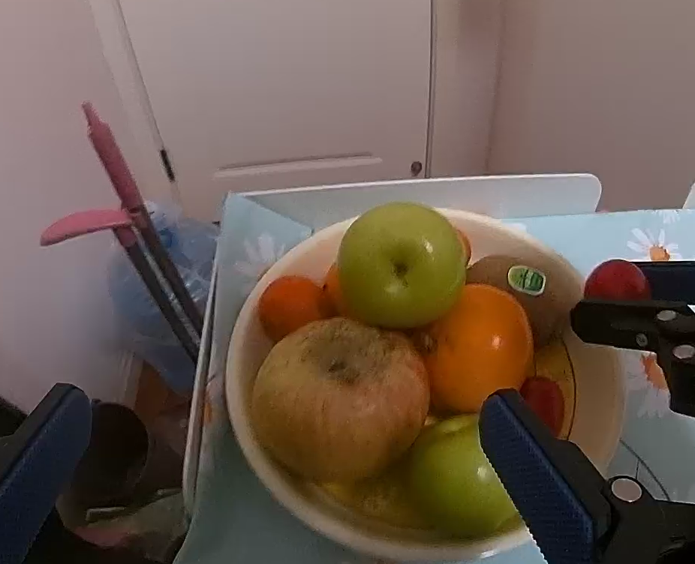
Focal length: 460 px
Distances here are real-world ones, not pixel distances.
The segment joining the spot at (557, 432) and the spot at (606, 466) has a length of 3.2 cm.
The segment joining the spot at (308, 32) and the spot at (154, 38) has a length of 37.9 cm.
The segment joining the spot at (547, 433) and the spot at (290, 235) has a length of 22.7 cm.
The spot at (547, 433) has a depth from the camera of 9.1 cm.
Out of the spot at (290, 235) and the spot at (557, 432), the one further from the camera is the spot at (290, 235).
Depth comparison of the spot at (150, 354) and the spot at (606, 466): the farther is the spot at (150, 354).
